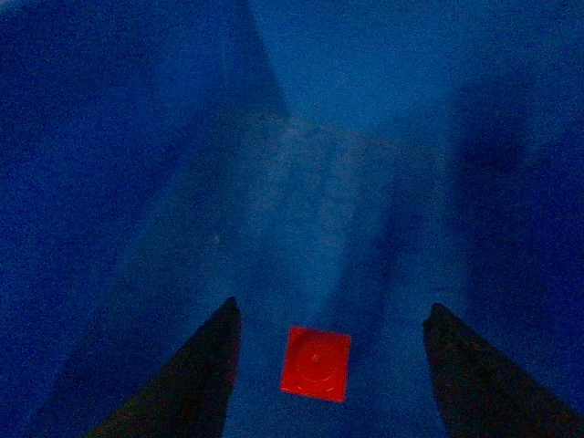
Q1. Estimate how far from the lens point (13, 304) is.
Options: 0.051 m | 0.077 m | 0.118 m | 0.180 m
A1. 0.180 m

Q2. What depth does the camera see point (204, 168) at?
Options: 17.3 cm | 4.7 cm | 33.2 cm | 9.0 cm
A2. 33.2 cm

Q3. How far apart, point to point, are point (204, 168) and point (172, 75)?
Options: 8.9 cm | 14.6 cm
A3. 8.9 cm

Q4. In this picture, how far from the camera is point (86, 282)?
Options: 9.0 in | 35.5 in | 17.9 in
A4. 9.0 in

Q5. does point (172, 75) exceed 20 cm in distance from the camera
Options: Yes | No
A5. Yes

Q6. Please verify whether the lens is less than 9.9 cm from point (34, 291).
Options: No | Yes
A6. No

